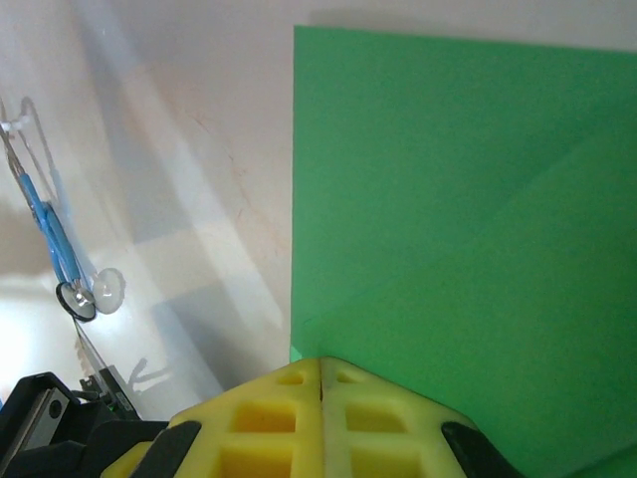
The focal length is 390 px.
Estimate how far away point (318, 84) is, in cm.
6.9
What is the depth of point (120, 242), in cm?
23.1
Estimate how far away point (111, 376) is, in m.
0.480
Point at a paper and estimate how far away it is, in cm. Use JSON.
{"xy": [468, 199], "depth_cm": 5.5}
